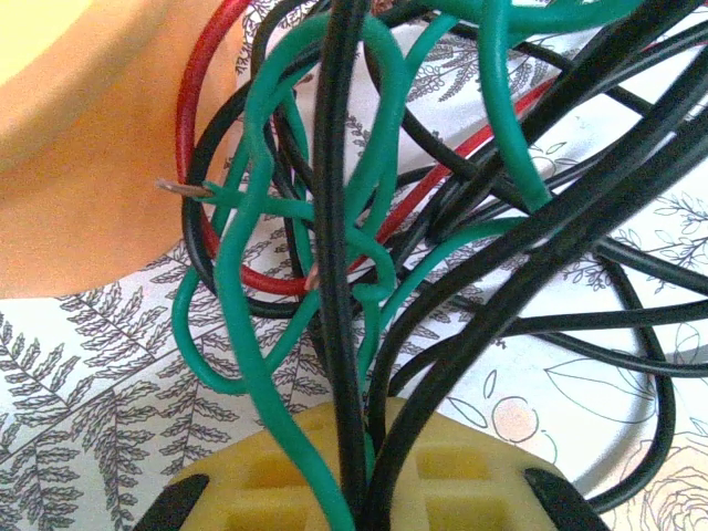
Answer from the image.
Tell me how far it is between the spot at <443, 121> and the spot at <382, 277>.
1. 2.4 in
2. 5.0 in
1
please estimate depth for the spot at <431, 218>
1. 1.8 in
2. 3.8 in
2
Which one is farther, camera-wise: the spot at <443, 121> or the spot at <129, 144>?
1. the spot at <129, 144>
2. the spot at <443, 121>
2
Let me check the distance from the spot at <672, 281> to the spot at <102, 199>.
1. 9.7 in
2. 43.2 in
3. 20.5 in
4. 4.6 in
4
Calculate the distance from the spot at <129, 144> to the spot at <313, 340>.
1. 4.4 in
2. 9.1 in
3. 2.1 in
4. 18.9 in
3
